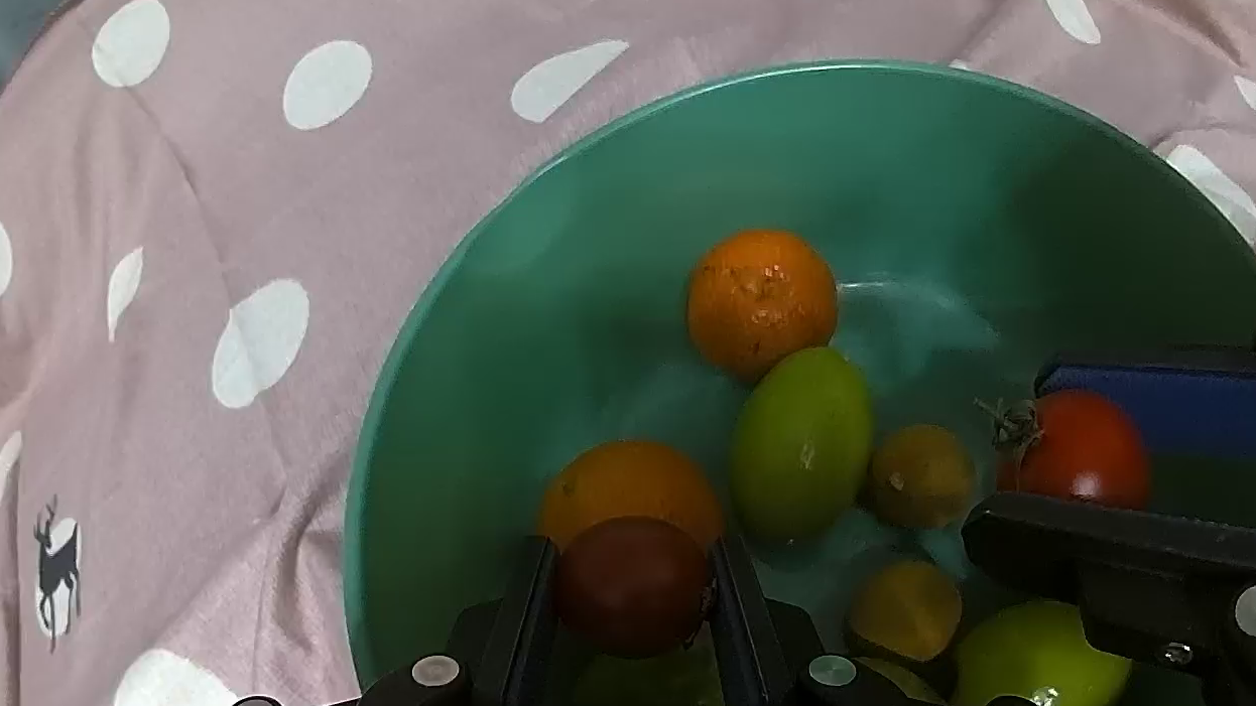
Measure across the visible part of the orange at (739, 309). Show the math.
Physical size ≈ 4.4 cm
Endpoints: (691, 335), (826, 265)
Size in the image = √((826 - 691)² + (335 - 265)²) = 152 px
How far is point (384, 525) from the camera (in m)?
0.115
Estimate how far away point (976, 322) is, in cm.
17.0
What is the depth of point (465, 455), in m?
0.140
